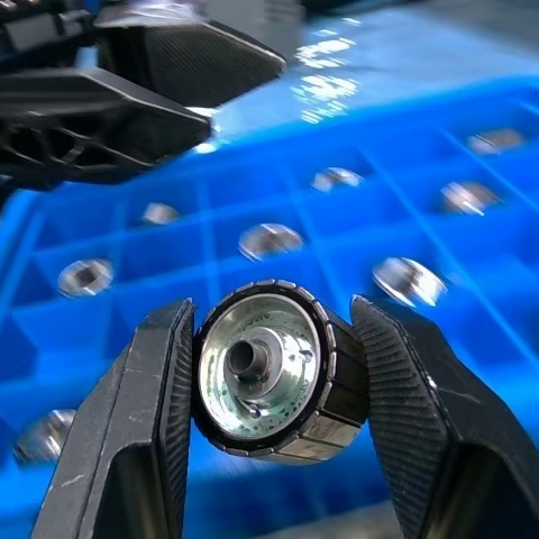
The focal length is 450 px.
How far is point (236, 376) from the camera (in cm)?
8.3
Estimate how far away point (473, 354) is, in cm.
17.5
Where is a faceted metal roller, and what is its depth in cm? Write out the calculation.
Pixel: (281, 375)
Endpoints: (280, 281), (280, 462)
Size in the image = 462 − 281 = 181 px
Actual size ≈ 3.5 cm
Depth = focal length × actual size ÷ size in the image = 450 × 3.5 ÷ 181 = 8.7 cm
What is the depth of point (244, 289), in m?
0.095
